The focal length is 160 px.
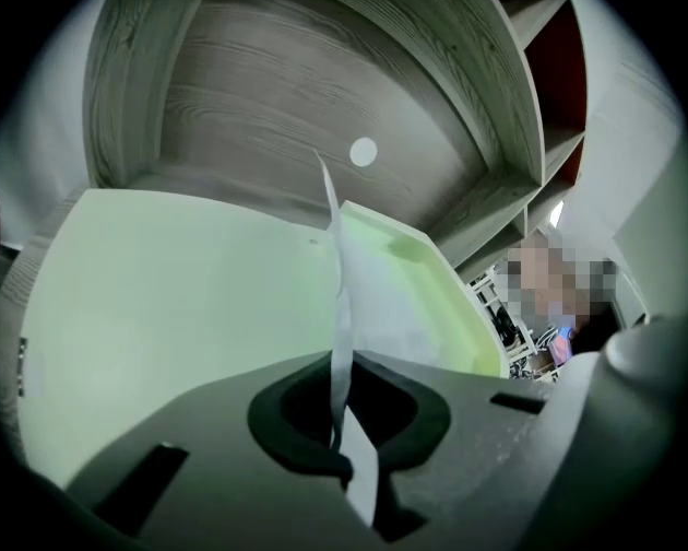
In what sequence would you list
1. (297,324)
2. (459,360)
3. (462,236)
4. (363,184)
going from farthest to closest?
(462,236) → (363,184) → (459,360) → (297,324)

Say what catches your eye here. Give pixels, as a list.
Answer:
- folder (159,301)
- sheet (334,269)

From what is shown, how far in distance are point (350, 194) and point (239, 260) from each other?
237 millimetres

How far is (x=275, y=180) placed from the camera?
231mm

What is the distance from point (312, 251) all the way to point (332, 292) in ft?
0.18

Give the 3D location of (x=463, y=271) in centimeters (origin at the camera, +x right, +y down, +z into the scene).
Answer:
(47.0, -1.4, 56.7)

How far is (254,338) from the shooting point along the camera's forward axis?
0.364 feet

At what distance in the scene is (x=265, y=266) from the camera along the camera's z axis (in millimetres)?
147

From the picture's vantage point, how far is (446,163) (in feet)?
0.90

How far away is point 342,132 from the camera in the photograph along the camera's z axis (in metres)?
0.20

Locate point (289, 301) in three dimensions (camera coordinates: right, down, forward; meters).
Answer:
(-0.048, 0.023, 0.143)

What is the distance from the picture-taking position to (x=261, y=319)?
0.397 feet

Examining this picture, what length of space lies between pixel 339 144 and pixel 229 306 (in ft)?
0.86

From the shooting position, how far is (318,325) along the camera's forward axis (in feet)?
0.48

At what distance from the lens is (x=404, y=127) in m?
0.21

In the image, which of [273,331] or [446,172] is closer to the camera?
[273,331]

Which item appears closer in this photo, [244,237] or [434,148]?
[244,237]

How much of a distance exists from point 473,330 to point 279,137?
0.44 metres
